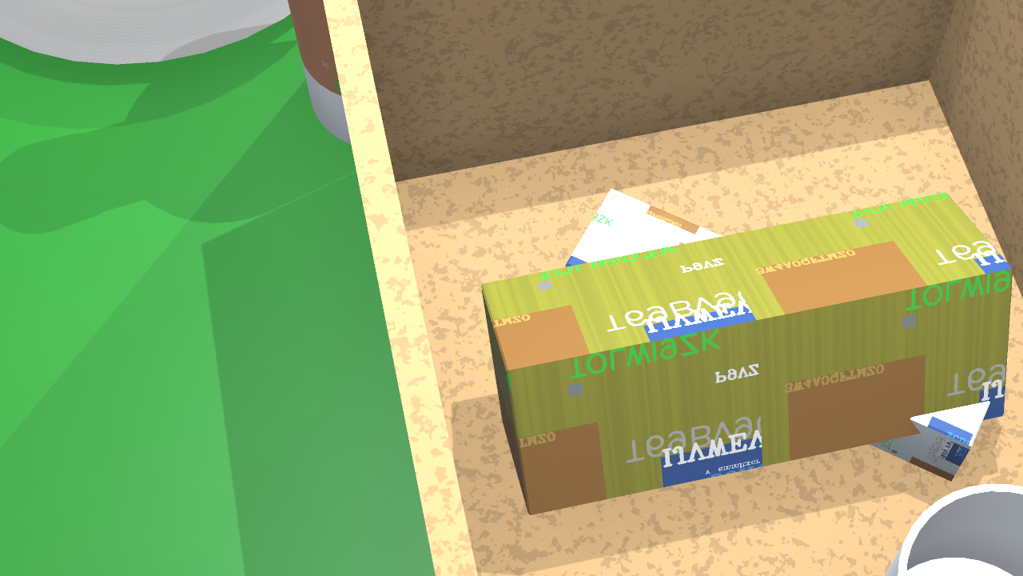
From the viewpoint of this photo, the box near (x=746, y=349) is 60.8 cm away.
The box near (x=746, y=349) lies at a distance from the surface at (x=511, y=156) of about 19.3 cm.
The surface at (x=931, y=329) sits 61.9 cm from the camera.
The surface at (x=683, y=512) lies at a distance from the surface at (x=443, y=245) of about 17.2 cm.
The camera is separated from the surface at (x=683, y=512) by 66.5 cm.
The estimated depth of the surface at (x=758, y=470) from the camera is 67.3 cm.
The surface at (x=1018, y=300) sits 71.1 cm from the camera.
